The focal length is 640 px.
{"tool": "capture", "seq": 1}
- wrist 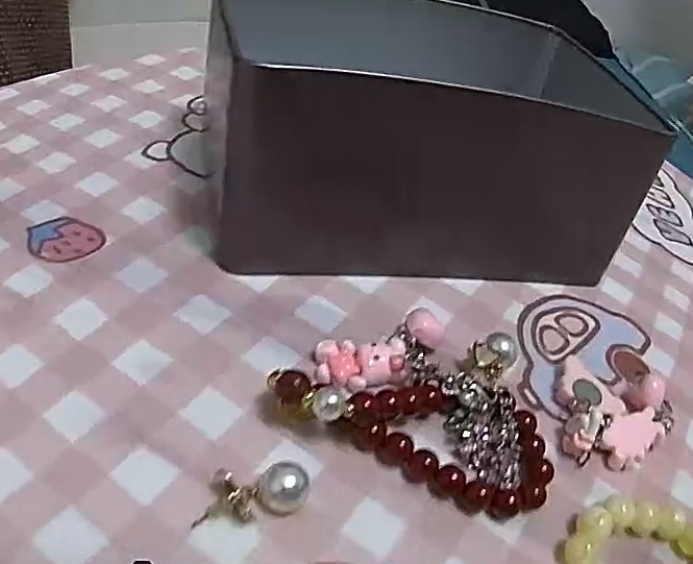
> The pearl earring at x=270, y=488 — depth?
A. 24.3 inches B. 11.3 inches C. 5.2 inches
C
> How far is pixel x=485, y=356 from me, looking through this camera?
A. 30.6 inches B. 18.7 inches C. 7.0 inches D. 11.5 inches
C
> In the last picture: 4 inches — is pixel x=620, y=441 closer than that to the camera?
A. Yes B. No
B
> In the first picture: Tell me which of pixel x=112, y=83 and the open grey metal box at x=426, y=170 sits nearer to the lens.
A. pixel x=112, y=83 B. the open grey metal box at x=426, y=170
B
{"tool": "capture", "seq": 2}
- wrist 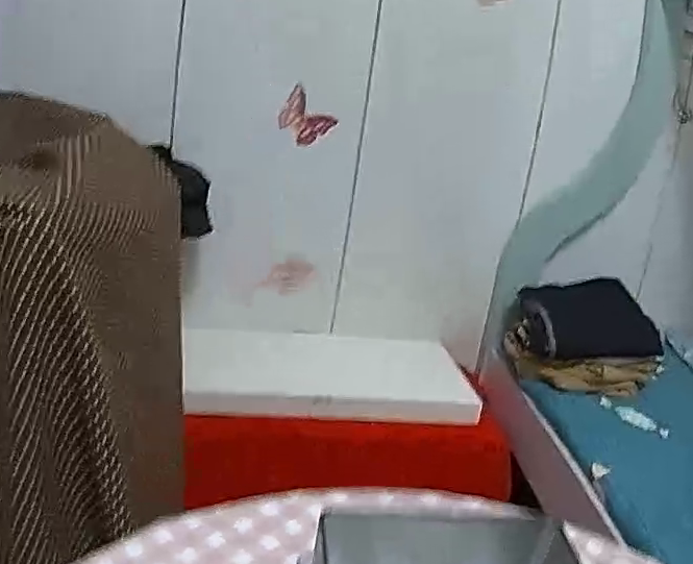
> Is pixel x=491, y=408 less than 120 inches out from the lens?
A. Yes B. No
A
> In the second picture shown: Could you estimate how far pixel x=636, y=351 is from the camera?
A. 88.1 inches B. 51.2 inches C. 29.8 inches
B
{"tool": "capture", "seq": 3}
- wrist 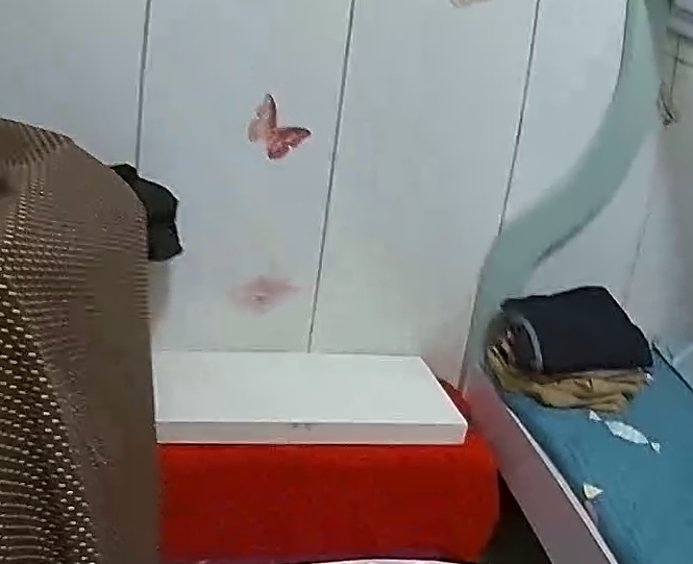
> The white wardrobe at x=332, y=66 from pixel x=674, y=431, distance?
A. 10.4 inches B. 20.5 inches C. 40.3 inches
C
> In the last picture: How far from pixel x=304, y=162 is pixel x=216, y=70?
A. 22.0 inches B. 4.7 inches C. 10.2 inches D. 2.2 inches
C
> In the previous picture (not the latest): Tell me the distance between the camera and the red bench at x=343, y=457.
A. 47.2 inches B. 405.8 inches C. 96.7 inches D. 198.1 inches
A
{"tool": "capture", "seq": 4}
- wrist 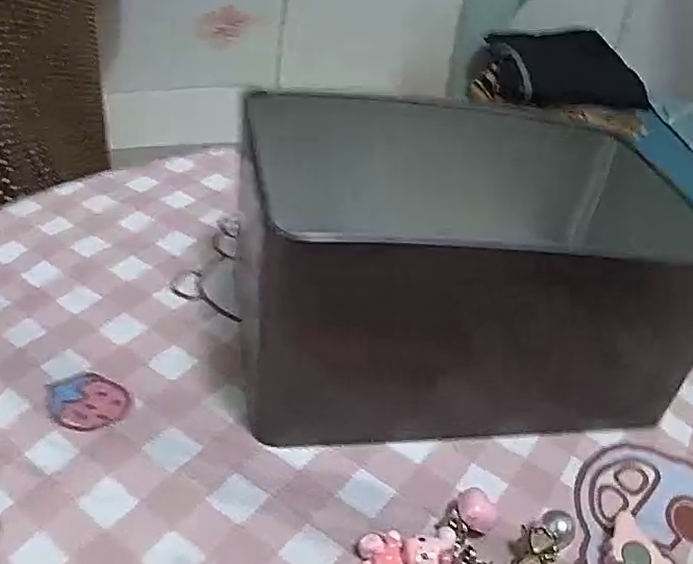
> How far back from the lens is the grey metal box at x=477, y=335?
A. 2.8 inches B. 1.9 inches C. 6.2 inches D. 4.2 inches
C
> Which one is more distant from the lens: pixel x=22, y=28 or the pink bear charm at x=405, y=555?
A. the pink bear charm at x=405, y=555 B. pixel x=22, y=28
B
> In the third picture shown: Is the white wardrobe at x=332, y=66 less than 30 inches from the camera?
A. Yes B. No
B
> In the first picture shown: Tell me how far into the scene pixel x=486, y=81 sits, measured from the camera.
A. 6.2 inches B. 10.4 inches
B
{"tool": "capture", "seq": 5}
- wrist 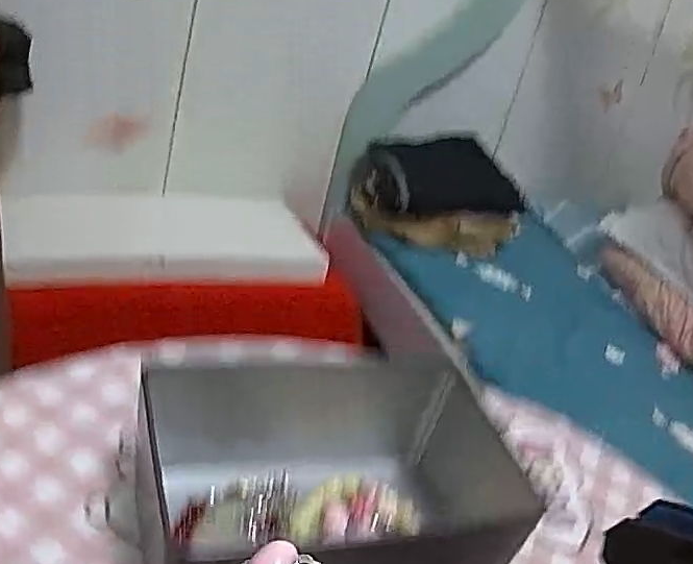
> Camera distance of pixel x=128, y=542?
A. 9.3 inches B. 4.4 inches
A
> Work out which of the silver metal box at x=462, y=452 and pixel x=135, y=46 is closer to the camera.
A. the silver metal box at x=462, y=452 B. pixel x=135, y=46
A
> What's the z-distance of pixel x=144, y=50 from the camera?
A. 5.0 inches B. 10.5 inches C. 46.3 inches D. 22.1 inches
C
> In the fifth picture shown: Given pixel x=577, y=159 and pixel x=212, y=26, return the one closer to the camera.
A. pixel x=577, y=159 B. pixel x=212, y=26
B
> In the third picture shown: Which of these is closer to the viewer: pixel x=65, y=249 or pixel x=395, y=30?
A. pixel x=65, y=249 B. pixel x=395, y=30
A
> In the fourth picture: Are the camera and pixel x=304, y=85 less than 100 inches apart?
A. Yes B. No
A
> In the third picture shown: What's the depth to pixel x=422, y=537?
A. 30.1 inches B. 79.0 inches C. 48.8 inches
C
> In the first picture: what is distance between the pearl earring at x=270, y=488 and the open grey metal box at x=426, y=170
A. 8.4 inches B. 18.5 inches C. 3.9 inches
C
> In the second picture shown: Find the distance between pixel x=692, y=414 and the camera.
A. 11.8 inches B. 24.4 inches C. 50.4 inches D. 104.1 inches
C
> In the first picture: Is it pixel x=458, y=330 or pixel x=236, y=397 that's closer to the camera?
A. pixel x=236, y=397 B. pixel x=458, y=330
A
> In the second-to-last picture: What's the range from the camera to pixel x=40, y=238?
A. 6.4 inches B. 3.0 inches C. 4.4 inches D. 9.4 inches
D
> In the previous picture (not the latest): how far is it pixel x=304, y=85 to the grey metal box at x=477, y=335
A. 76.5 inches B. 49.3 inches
B
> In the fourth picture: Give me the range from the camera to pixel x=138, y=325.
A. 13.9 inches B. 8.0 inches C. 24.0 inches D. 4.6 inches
B
